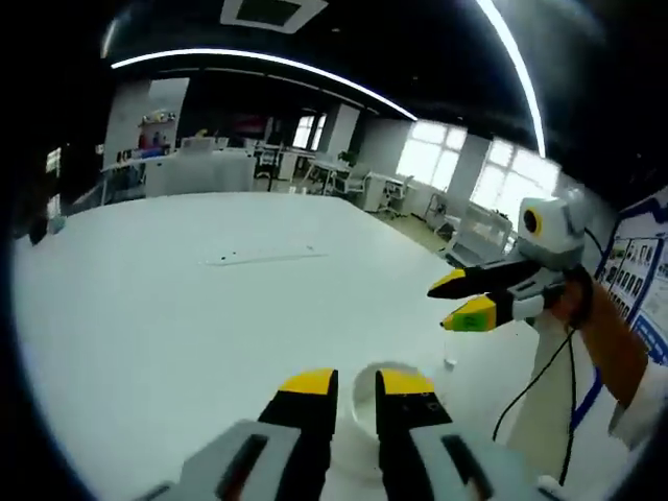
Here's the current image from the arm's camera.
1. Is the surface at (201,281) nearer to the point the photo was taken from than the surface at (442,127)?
Yes
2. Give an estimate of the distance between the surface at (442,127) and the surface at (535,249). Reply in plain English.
Just about 5769 mm.
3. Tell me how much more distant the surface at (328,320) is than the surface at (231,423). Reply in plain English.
Something like 196 mm.
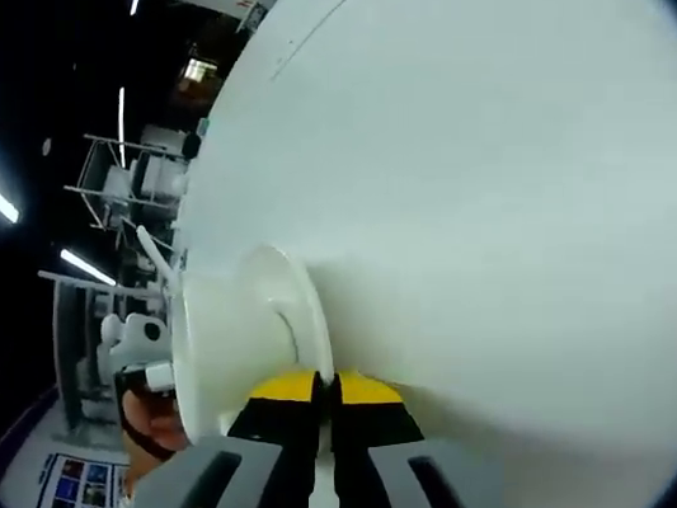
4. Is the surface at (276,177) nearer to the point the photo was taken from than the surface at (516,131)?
No
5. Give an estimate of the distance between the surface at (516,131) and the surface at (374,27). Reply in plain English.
Just about 170 mm.
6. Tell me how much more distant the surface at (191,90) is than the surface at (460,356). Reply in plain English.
Something like 3896 mm.
